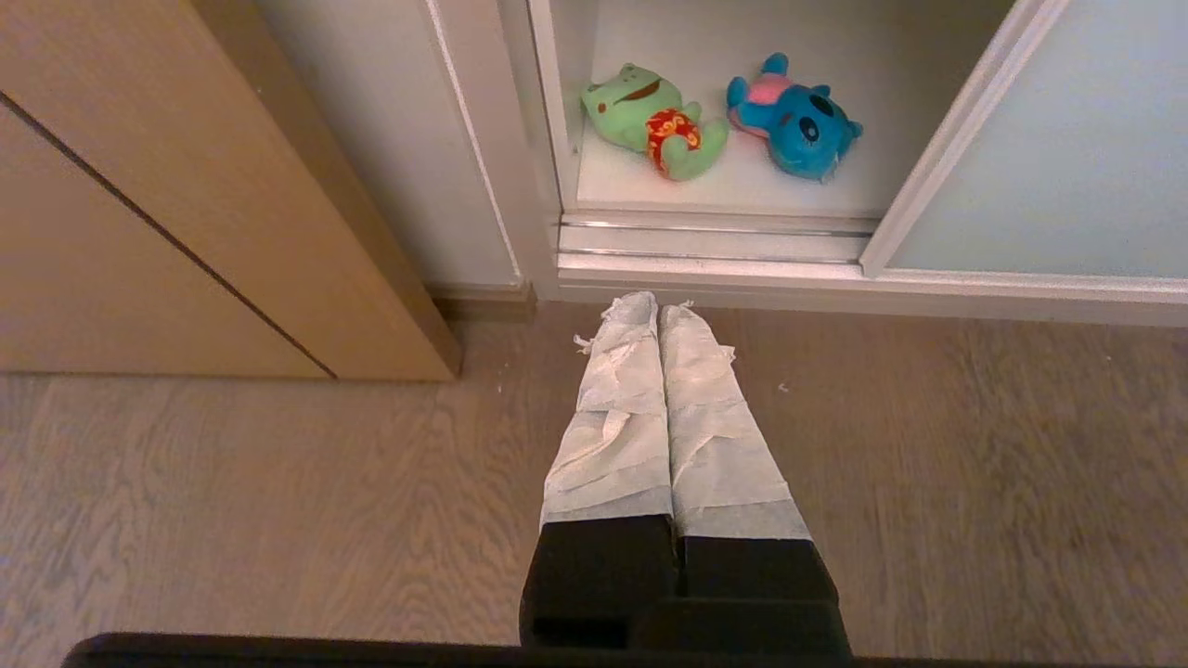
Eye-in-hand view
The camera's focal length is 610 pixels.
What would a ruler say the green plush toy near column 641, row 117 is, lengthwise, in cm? 18
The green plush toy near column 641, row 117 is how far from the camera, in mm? 754
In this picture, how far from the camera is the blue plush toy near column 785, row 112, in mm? 731
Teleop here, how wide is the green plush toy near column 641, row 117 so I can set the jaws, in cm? 10
